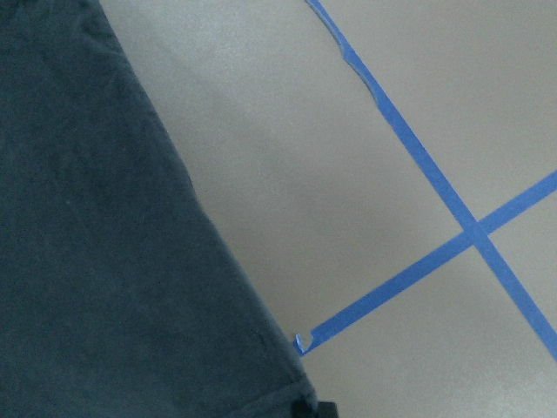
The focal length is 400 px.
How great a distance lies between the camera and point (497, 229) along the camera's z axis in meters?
0.25

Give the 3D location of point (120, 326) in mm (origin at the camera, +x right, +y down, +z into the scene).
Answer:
(-84, 62, 212)

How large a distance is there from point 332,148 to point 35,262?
0.19 metres

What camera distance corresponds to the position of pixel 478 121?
25.9 cm

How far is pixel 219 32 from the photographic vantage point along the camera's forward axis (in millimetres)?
275

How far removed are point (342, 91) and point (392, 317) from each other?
14.7cm

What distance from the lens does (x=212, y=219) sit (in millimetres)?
254

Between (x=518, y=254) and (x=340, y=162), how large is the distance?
0.398 ft

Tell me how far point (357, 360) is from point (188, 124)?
18.2 centimetres

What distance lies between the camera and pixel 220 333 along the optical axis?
0.650 ft

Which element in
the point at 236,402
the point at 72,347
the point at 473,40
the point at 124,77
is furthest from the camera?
the point at 473,40

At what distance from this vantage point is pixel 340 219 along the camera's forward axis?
0.823 ft

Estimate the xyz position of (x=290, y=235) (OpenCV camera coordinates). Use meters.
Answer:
(0.007, 0.017, 0.250)

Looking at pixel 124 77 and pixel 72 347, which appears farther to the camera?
pixel 124 77

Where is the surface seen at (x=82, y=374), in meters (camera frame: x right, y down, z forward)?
(-0.104, 0.088, 0.212)

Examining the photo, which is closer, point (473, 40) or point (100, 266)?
point (100, 266)

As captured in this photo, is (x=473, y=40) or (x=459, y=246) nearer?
(x=459, y=246)

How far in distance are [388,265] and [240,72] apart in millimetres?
158

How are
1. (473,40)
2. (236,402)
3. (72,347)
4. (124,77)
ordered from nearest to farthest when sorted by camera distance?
1. (236,402)
2. (72,347)
3. (124,77)
4. (473,40)

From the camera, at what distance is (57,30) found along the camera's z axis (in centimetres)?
25.2

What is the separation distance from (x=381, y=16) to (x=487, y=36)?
7.2 cm

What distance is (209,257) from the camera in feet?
0.69

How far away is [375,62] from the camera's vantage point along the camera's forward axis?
267mm
